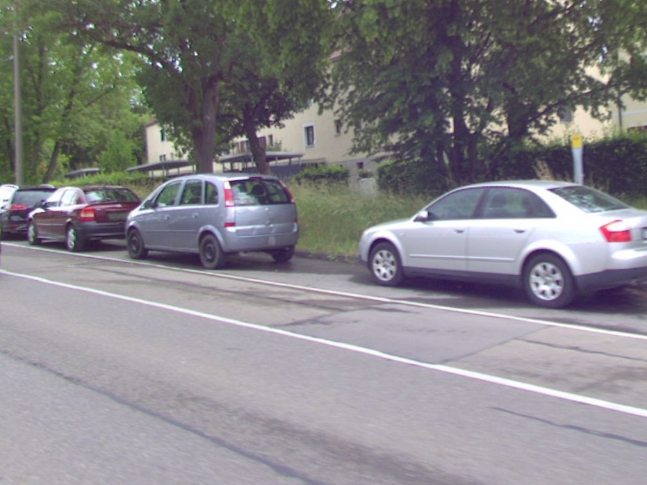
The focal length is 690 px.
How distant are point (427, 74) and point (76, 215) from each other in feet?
27.0

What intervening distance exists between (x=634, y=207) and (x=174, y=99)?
23569mm

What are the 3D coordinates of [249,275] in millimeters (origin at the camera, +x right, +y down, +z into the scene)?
(-1118, 484, 11249)

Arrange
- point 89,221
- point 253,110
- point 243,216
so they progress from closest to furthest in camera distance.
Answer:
point 243,216
point 89,221
point 253,110

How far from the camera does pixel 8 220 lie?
11322 mm

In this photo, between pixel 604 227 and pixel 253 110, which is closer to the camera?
pixel 604 227

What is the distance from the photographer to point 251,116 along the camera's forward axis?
120 feet

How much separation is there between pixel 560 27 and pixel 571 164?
6.48m

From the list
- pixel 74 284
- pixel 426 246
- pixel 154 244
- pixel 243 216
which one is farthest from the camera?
pixel 154 244

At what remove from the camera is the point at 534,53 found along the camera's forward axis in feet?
50.5

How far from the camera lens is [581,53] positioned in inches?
586

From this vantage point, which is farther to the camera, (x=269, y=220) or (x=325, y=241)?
(x=325, y=241)

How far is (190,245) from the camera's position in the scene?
12.4 metres

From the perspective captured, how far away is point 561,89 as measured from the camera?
1452cm

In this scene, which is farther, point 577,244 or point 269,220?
point 269,220

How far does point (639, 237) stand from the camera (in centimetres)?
716

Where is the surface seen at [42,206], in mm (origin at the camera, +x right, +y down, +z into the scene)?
(-6580, -878, 17440)

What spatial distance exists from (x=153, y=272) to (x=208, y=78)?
1652 centimetres

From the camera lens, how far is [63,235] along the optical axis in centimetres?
1624

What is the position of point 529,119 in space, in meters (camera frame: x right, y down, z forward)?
(4.84, -2.78, 15.63)

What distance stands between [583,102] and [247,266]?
8.10 metres

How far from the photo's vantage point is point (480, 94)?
540 inches

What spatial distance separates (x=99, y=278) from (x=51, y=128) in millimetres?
34389
